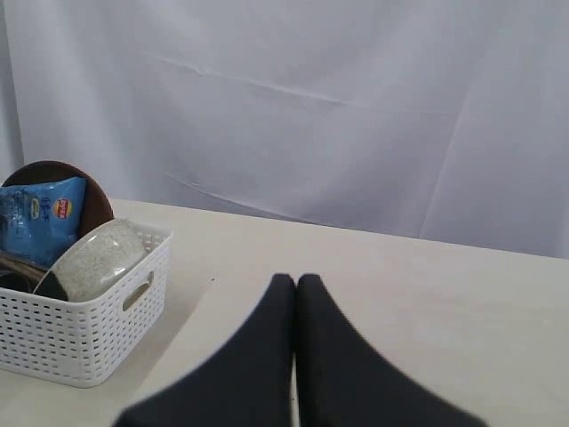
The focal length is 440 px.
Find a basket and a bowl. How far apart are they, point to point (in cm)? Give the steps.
Basket: pixel (60, 342), depth ≈ 34.6 cm
Bowl: pixel (105, 253), depth ≈ 37.8 cm
Difference in the image plane ≈ 6.8 cm
Depth difference = 37.8 - 34.6 = 3.2 cm
Total distance = √(difference in the image plane² + depth difference²) = √(6.8² + 3.2²) = 7.5 cm
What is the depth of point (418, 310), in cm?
49.5
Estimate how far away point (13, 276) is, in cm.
39.4
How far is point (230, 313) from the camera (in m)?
0.47
